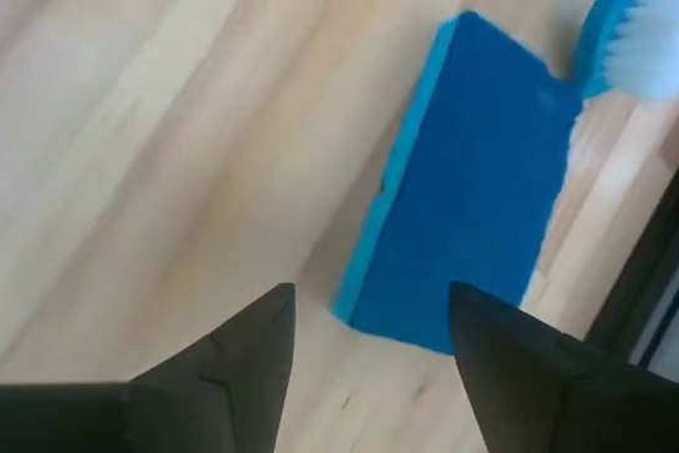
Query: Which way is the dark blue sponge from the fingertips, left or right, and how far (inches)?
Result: It comes to 1.2 inches right.
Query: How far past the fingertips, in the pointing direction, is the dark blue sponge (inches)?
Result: It's 1.2 inches.
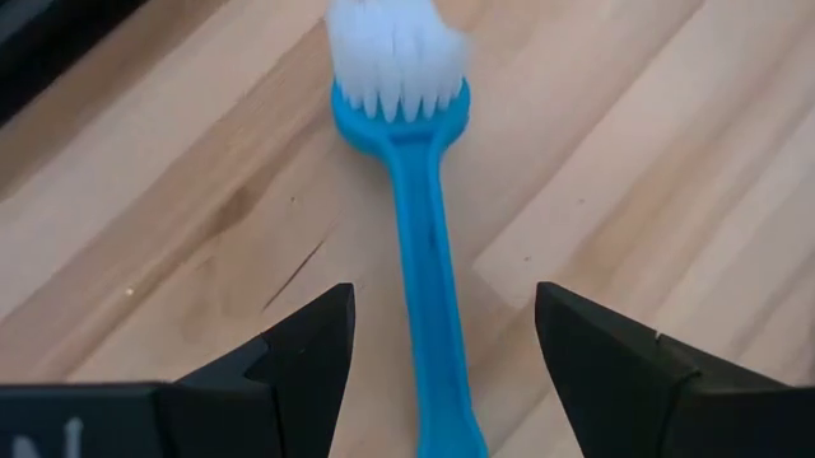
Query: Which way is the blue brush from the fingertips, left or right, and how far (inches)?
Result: It comes to 0.5 inches left.
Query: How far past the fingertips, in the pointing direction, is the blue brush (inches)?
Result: It's 0.4 inches.
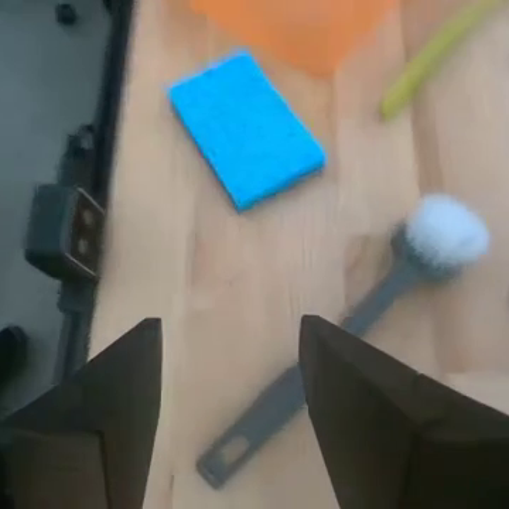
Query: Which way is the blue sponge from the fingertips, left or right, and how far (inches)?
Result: It comes to 1.3 inches right.
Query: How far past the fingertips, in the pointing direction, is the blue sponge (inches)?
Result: It's 7.7 inches.
